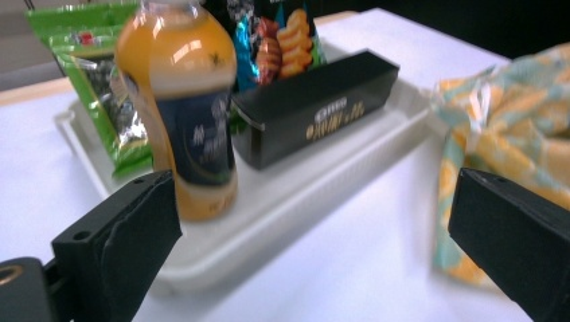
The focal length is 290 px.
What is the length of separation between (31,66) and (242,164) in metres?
1.292

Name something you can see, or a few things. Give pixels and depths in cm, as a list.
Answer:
- bottle (187,114): 16.3 cm

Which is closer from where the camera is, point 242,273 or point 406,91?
point 242,273

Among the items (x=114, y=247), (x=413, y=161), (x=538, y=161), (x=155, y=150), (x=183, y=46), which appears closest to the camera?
(x=114, y=247)

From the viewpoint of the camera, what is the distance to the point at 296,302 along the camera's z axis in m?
0.189

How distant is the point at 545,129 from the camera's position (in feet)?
0.792

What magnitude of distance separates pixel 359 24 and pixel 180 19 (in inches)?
19.63

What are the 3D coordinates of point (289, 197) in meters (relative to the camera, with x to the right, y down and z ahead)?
(0.005, 0.032, 0.248)

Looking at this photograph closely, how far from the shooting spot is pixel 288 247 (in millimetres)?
217

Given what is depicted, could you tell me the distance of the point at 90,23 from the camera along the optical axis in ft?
0.831

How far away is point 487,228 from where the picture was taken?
0.251 feet

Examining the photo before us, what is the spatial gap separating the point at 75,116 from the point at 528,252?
29.7cm

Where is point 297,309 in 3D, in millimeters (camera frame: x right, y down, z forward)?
(9, 96, 186)

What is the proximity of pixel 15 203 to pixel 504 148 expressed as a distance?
1.252 feet

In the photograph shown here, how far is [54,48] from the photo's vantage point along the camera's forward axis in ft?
0.776

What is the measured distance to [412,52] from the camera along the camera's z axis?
487mm

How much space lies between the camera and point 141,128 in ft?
0.817

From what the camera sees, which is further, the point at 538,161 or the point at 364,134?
the point at 364,134
